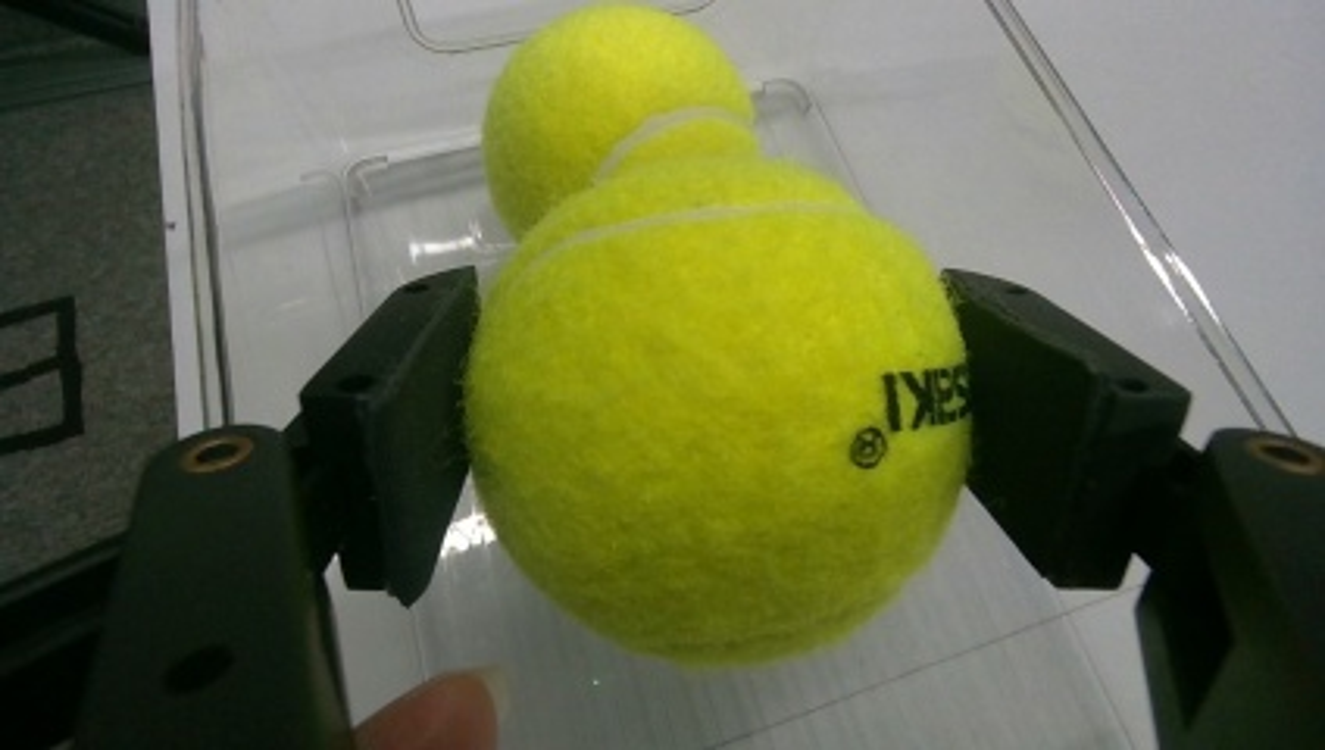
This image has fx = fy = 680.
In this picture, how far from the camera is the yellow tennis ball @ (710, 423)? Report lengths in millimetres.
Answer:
That's 74 mm.
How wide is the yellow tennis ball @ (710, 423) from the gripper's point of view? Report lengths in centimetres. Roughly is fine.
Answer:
My estimate is 6 cm.
